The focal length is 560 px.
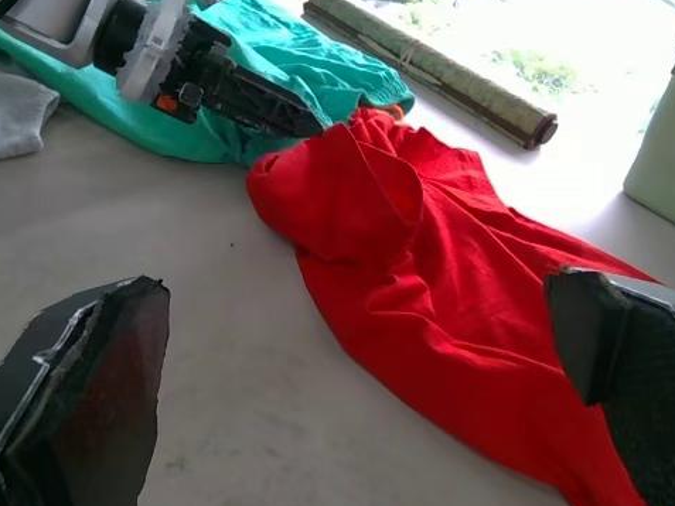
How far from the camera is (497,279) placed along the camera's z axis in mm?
338

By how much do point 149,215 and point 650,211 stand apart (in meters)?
0.41

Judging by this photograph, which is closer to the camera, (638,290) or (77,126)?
(638,290)

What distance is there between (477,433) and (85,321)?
0.22 metres

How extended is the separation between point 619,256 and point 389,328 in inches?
9.18

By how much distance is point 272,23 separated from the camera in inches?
21.86

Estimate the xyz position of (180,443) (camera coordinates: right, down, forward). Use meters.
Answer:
(-0.065, 0.078, 0.227)

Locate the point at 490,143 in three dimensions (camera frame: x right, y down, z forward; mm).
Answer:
(142, -102, 518)

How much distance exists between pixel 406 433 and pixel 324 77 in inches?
12.54

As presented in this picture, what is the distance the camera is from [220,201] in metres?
0.35

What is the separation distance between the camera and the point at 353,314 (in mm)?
285

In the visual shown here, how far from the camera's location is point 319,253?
1.056 feet

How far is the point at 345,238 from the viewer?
0.32 meters

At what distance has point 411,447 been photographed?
24.6 centimetres

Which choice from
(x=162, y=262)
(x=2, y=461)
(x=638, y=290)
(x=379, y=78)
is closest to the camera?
(x=2, y=461)

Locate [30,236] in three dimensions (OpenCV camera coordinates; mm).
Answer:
(-171, -9, 297)

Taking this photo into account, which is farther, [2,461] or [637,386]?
[637,386]

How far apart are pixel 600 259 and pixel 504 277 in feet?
0.30

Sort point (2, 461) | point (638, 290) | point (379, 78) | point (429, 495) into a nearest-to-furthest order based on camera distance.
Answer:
point (2, 461) → point (638, 290) → point (429, 495) → point (379, 78)

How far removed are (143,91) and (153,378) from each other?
0.27 m

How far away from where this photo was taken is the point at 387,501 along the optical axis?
0.23 meters

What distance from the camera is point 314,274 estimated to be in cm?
31.2
